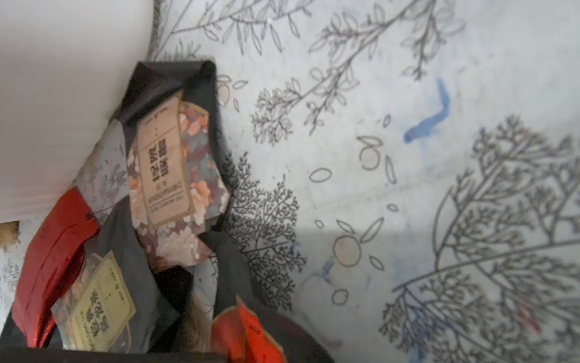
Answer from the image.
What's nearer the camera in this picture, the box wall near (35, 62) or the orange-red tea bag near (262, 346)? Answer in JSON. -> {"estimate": "orange-red tea bag"}
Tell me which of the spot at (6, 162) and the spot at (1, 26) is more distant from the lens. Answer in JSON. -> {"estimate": "spot at (6, 162)"}
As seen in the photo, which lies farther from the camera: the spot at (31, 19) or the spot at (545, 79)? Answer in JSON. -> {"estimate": "spot at (31, 19)"}
